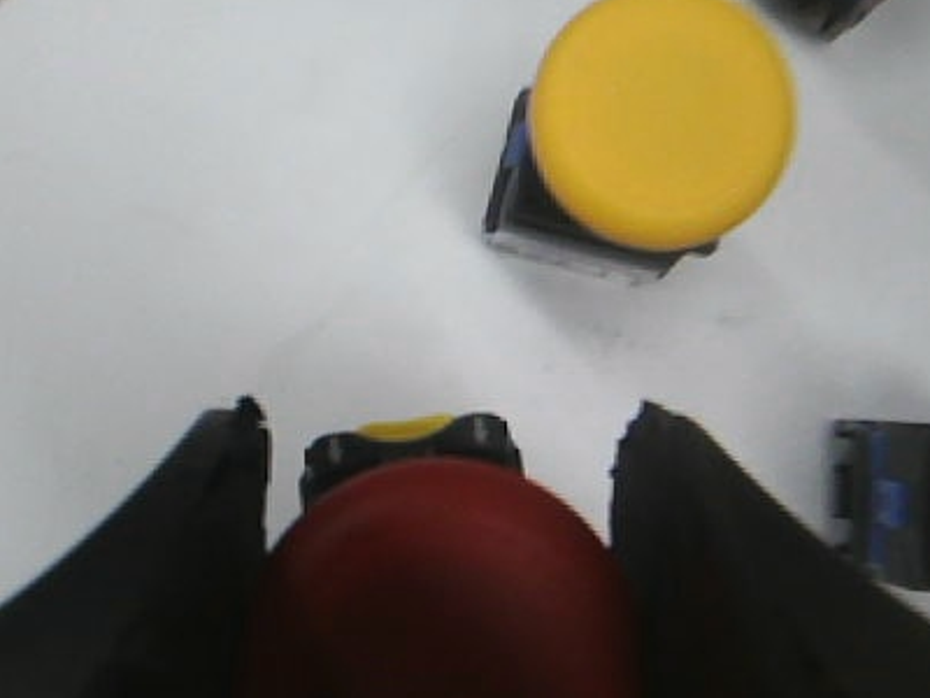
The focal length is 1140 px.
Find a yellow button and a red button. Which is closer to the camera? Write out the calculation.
Yellow button: at (663, 94), depth ≈ 16.1 cm
Red button: at (435, 682), depth ≈ 9.9 cm
Comparison: 9.9 < 16.1
Closer: red button
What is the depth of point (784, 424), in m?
0.231
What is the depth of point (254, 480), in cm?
12.0
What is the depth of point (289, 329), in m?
0.229
